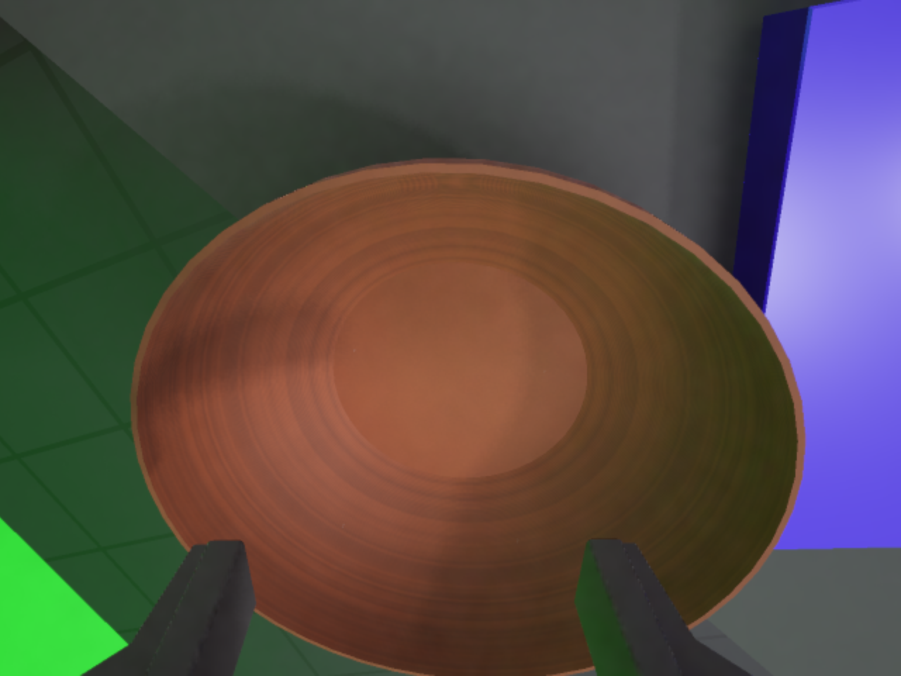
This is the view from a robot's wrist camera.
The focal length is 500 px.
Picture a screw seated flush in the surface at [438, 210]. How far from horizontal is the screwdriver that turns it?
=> 46°
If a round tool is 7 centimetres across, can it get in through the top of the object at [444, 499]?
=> Yes
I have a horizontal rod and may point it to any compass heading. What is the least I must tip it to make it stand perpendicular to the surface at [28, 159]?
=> 90°
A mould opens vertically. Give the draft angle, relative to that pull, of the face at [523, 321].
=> 90°
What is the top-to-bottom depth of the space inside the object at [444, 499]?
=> 5 centimetres
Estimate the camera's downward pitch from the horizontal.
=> 62°
